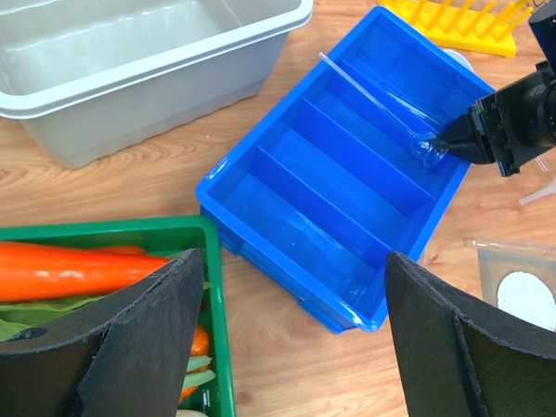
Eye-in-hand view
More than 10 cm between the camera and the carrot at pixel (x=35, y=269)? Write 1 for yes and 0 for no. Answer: 1
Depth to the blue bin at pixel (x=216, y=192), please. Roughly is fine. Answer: 38 cm.
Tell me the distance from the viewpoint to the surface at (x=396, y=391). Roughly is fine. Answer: 40 cm.
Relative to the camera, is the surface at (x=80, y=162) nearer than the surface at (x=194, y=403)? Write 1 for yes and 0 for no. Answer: 0
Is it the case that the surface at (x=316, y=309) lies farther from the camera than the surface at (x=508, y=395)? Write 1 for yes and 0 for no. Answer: 1
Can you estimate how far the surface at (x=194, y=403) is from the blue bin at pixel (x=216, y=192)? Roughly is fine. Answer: 19 cm.
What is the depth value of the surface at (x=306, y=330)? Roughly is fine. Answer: 41 cm.
